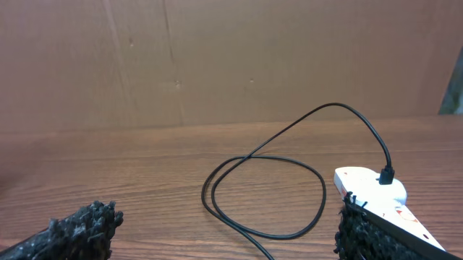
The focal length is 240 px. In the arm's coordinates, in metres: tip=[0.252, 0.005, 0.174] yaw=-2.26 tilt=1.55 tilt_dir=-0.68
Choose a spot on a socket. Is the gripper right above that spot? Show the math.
Socket: pixel (369, 183)
Spot straight below the gripper: below the picture
Error right in the picture ≈ 0.169 m
Error up in the picture ≈ 0.171 m
Picture right, in the arm's axes = (cos(yaw), sin(yaw)) = (cos(-2.26), sin(-2.26)) = (-0.636, -0.772)
Picture up, in the arm's axes = (-sin(yaw), cos(yaw)) = (0.772, -0.636)
Move = error right · picture right + error up · picture up = 0.169 · (-0.636, -0.772) + 0.171 · (0.772, -0.636) = (0.025, -0.239) m
New position = tip + move = (0.252, 0.005) + (0.025, -0.239) = (0.277, -0.234) m
Length of the move = √(0.025² + (-0.239)²) = 0.240 m
Lined up (within 0.02 m)? 0.240 ≥ 0.02, so no
